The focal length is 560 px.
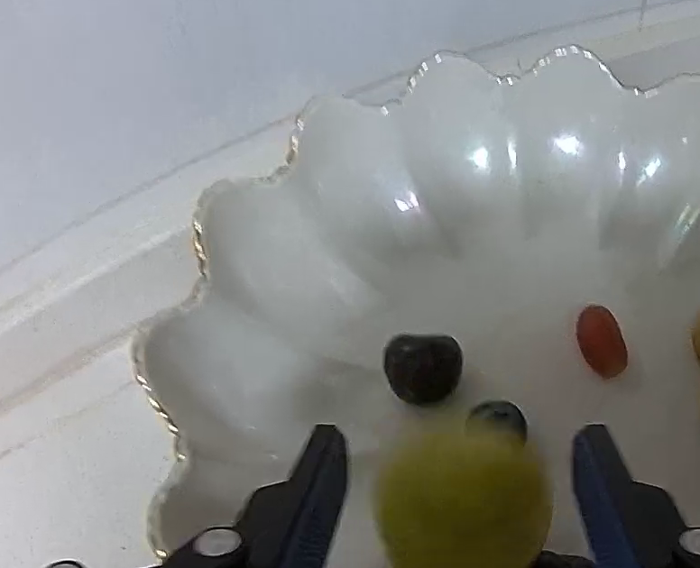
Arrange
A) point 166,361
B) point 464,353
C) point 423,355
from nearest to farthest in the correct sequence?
1. point 166,361
2. point 423,355
3. point 464,353

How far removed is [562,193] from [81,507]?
0.266 m

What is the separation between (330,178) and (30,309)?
0.158m

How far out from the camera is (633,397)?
191mm

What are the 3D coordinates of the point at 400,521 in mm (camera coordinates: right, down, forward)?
(8, 44, 95)

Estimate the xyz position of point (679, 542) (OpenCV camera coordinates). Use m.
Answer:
(0.046, 0.038, 0.063)

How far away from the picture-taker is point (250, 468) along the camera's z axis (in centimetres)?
17.6

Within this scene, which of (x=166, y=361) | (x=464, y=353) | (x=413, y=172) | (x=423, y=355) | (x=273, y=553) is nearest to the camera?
(x=273, y=553)

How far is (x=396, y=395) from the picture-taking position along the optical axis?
0.690 ft

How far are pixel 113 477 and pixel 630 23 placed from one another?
367 millimetres

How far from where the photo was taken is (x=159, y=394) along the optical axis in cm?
16.6

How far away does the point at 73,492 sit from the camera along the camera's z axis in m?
0.222

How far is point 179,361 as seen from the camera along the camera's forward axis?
17.8 centimetres

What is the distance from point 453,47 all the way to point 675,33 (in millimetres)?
161

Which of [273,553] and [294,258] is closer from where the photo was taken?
[273,553]

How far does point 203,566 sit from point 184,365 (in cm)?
11.3

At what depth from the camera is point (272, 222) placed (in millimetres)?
218

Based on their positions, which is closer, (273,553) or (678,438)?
(273,553)

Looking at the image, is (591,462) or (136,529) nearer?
(591,462)

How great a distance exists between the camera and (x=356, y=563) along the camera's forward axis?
16.6cm

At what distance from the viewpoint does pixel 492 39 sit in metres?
0.255

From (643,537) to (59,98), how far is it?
0.231m

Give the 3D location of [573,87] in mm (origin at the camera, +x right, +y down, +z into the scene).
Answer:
(100, -93, 231)
